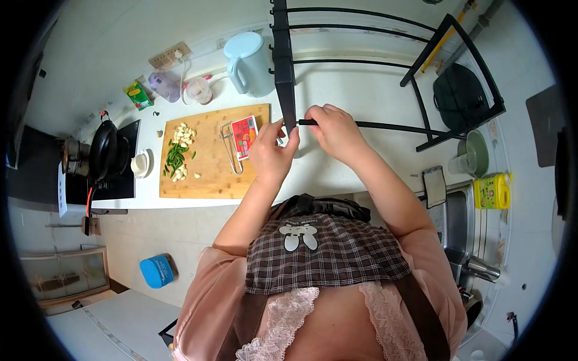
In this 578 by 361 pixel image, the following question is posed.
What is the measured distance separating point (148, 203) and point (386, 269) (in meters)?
0.89

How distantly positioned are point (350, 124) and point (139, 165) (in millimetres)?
862

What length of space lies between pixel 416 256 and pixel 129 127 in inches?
47.38

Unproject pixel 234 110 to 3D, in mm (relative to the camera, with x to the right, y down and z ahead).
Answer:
(-210, -243, 664)

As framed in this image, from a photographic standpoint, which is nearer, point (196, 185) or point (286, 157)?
point (286, 157)

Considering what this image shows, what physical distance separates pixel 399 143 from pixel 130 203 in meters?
1.25

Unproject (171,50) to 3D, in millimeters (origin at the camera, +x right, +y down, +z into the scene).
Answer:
(-467, -491, 504)

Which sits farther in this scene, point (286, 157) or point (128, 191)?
point (128, 191)

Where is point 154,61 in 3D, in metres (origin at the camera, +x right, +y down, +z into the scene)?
(-0.569, -0.477, 0.518)

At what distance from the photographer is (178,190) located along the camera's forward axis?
0.64 metres

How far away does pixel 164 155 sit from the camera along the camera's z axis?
2.194 ft

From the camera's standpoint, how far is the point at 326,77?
66.9 cm

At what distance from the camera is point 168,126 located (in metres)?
0.69

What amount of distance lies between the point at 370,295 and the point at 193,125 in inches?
30.52

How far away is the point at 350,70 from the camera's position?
0.67m

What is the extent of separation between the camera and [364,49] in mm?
628

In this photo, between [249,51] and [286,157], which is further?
[249,51]

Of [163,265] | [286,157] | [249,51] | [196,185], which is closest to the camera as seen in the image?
[286,157]

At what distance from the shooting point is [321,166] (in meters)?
0.63

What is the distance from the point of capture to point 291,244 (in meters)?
0.26

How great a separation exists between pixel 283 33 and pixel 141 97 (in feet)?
2.98

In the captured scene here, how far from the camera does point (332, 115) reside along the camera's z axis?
0.931ft

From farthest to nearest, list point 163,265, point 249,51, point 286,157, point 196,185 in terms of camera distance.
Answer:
1. point 163,265
2. point 196,185
3. point 249,51
4. point 286,157
